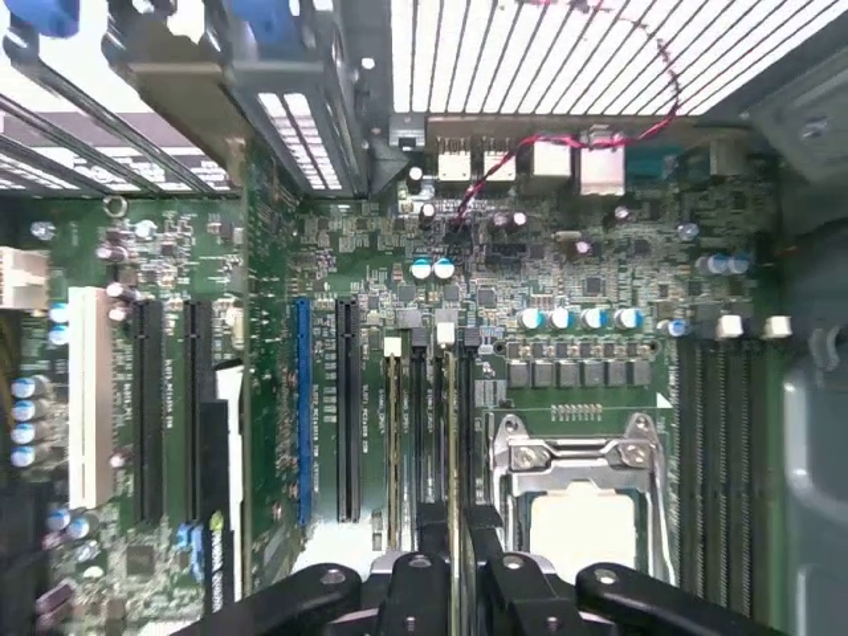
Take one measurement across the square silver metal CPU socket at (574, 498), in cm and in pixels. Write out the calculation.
True size ≈ 7.2 cm
Endpoints: (493, 499), (664, 497)
Size in pixels = √((664 - 493)² + (499 - 497)²) = 171 px
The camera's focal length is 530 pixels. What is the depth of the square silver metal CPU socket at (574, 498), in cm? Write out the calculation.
Depth = focal length · true size / size in pixels = 530 · 7.2 / 171 = 22.3 cm
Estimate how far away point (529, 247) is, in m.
0.222
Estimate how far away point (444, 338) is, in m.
0.202
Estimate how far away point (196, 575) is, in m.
0.215
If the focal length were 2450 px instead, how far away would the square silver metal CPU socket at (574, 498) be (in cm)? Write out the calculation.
Depth = focal length · true size / size in pixels = 2450 · 7.2 / 171 = 103.2 cm
